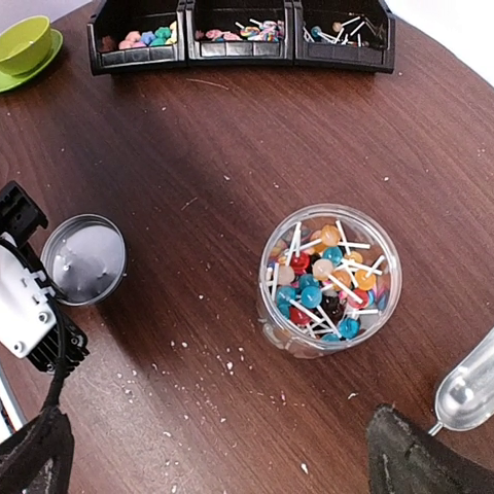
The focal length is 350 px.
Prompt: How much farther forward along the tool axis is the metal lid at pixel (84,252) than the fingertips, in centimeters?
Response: 22.3 cm in the pointing direction.

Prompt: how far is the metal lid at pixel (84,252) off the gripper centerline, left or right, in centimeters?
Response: For the metal lid at pixel (84,252): 12.3 cm to the left.

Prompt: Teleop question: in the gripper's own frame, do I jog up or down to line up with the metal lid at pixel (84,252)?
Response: To aim directly at the metal lid at pixel (84,252), the end effector must shift, in its own frame, down.

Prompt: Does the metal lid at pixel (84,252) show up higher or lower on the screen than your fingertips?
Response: The metal lid at pixel (84,252) is higher in the photo.

